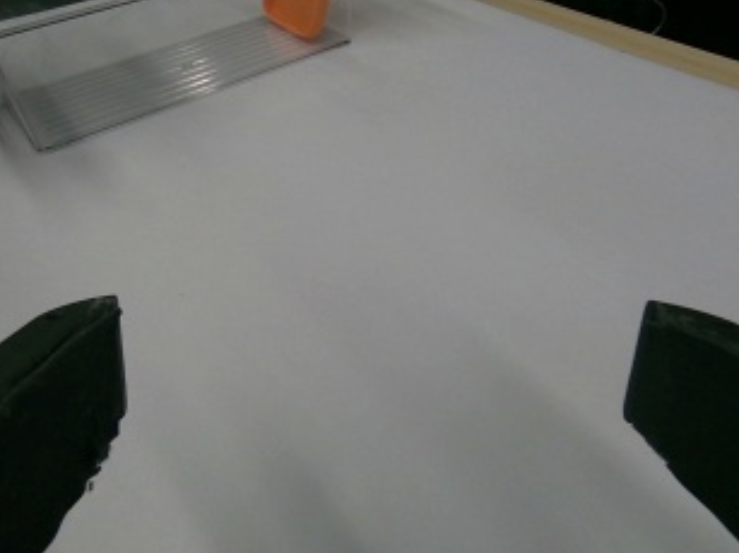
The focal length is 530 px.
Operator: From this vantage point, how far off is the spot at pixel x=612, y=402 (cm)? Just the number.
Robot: 20.1
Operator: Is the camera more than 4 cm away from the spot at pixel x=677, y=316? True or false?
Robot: true
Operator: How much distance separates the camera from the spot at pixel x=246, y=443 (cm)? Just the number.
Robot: 18.7
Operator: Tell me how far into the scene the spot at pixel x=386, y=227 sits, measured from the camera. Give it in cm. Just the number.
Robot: 26.8
